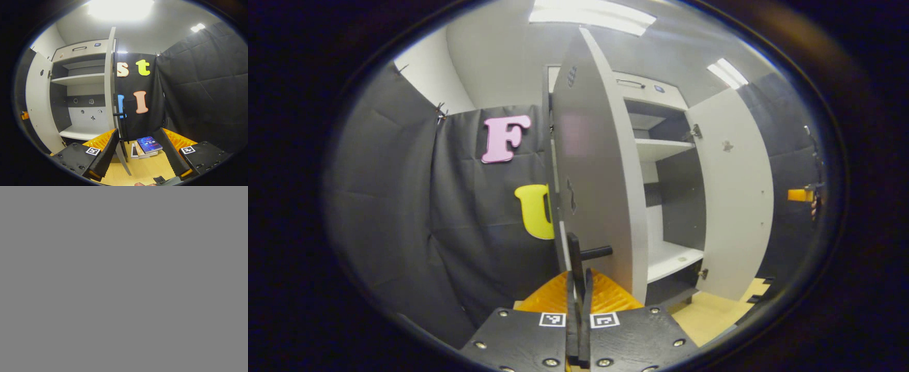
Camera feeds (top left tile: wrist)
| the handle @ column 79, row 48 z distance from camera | 44.5 centimetres |
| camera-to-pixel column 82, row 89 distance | 70.6 centimetres |
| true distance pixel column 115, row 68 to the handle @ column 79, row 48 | 35.0 centimetres |
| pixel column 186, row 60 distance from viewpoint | 57.3 centimetres |
